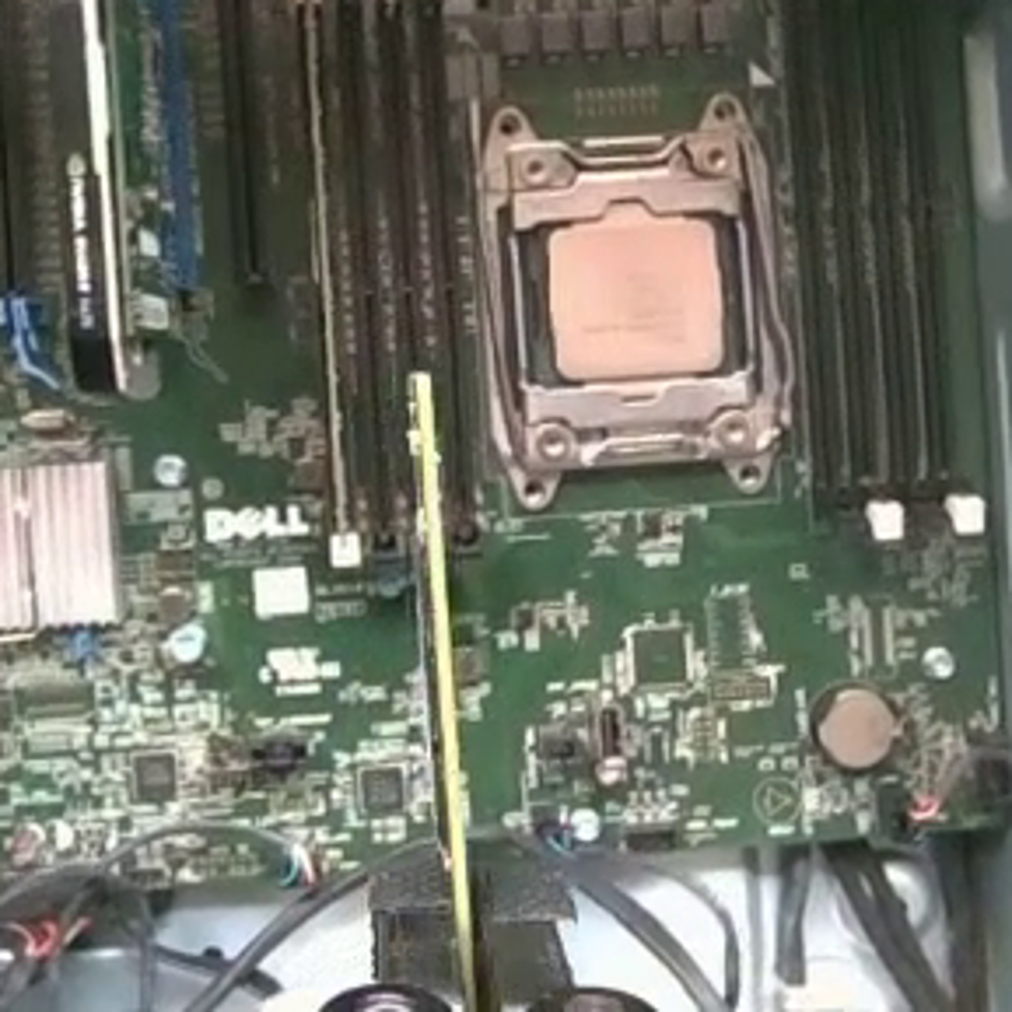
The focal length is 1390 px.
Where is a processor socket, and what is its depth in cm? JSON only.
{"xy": [635, 334], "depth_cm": 35.3}
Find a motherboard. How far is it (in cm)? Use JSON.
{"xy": [516, 71], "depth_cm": 35.8}
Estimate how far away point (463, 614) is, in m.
0.359
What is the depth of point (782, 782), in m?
0.360
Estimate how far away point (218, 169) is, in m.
0.357
